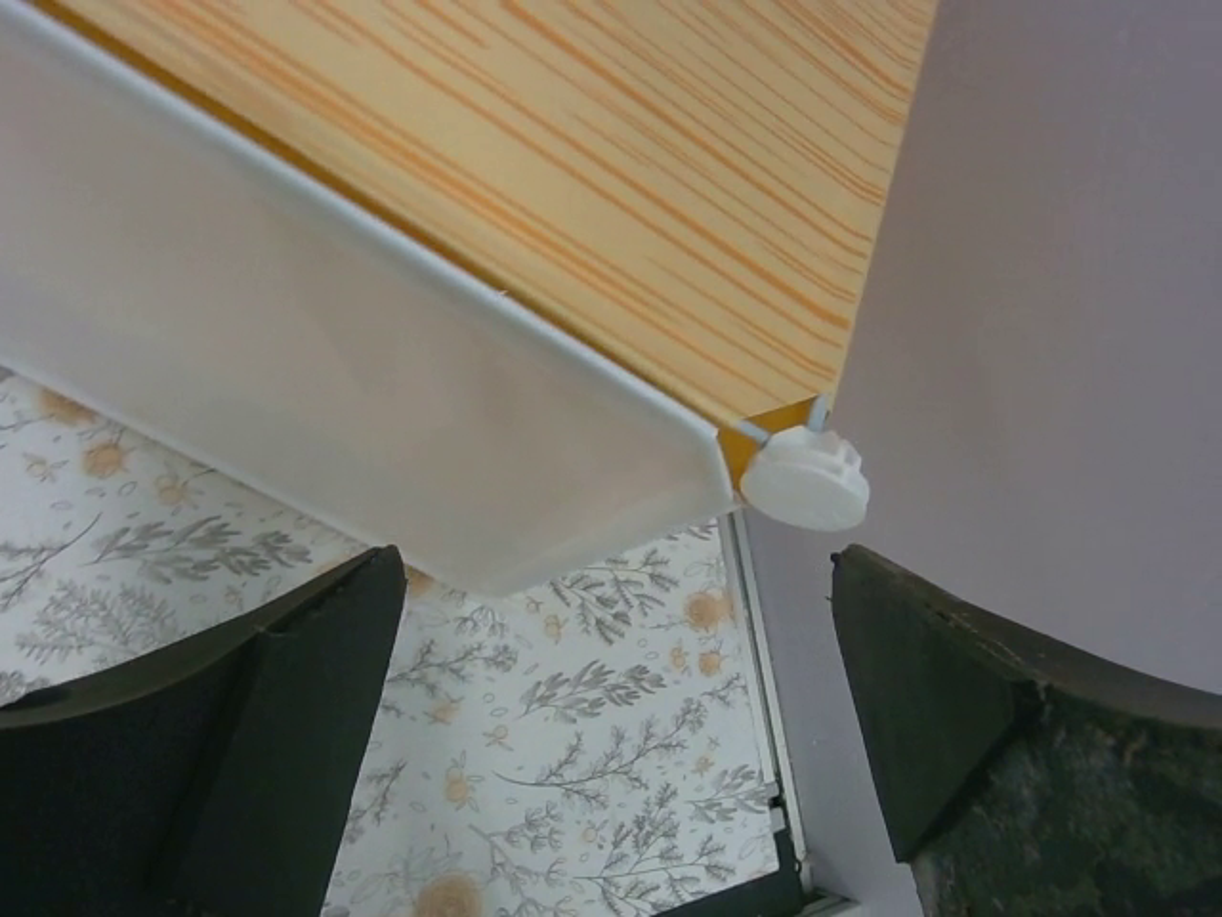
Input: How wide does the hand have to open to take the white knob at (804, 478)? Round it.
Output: 3 centimeters
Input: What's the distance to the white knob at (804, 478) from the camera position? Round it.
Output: 21 centimeters
